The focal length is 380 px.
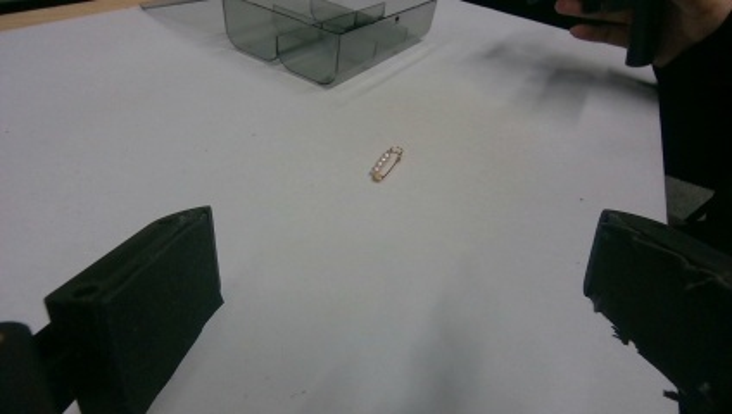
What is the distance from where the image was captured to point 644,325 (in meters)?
0.07

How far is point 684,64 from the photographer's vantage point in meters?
0.38

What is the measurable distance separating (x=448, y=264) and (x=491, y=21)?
44.9 cm

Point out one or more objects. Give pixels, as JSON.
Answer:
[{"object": "clear grey divided box", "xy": [323, 30]}]

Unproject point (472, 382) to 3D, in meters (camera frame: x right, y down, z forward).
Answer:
(0.042, 0.069, 0.148)

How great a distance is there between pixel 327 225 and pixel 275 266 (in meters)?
0.04

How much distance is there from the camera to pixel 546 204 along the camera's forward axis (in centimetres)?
23.7

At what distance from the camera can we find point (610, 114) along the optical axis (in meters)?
0.35

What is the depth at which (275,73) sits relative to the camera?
31.7 cm

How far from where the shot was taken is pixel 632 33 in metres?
0.34

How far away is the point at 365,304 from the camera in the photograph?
0.17 metres

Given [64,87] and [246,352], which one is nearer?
[246,352]

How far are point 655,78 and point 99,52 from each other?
0.57 metres

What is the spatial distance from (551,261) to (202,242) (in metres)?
0.18

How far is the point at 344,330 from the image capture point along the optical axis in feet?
0.51

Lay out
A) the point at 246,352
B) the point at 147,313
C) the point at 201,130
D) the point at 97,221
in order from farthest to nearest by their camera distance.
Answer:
the point at 201,130
the point at 97,221
the point at 246,352
the point at 147,313

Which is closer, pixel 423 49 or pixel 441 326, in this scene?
pixel 441 326

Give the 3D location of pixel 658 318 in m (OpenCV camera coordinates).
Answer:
(0.054, 0.021, 0.069)
